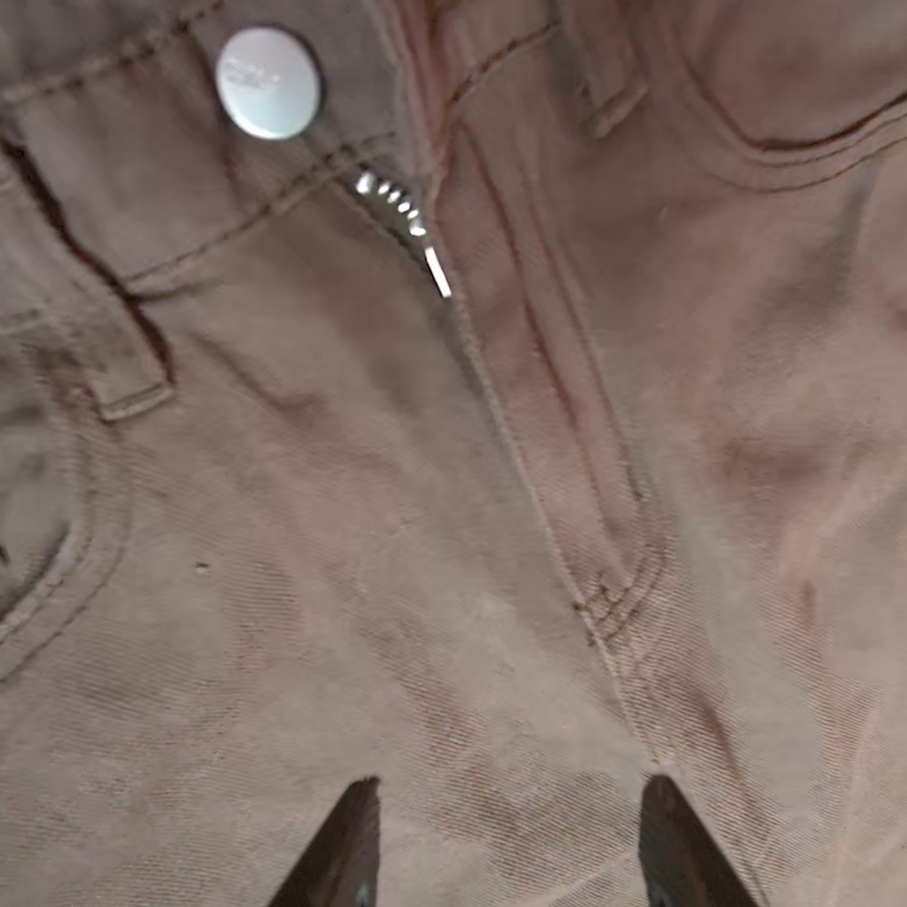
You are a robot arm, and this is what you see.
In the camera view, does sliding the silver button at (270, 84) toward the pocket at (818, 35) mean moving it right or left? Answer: right
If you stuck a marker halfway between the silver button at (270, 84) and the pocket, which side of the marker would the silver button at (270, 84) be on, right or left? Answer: left
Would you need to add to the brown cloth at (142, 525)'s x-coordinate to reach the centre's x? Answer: yes
